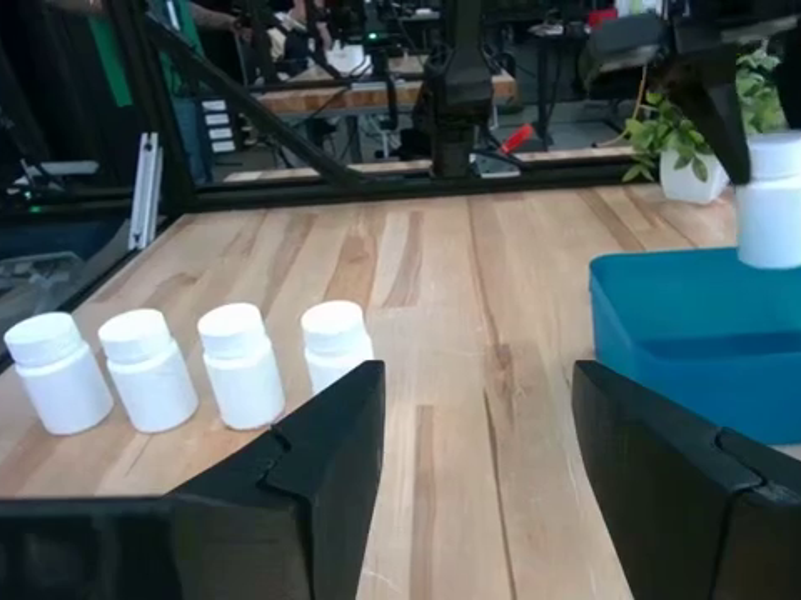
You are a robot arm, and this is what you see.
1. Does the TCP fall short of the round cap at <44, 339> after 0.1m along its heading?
yes
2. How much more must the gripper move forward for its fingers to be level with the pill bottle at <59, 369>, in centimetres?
19.5cm
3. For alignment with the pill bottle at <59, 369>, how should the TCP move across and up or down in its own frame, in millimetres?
left 243mm, down 102mm
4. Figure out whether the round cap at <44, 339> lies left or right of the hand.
left
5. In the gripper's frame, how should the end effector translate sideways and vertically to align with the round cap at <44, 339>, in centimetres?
left 24.7cm, down 8.2cm
